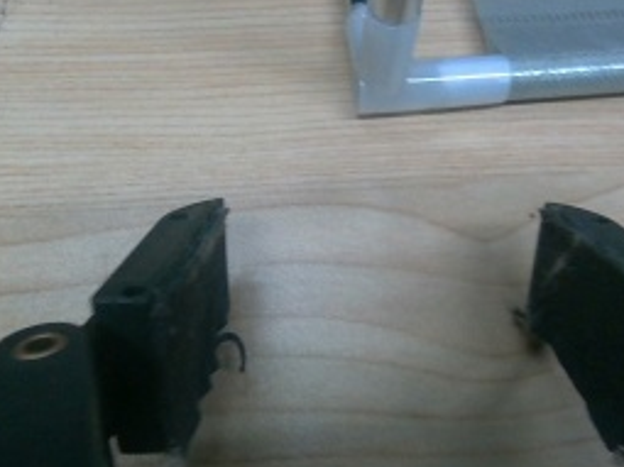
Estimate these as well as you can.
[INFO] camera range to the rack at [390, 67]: 111 mm
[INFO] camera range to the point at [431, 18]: 139 mm
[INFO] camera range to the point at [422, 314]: 104 mm
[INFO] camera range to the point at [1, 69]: 133 mm
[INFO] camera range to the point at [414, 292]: 106 mm
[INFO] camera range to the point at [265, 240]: 111 mm
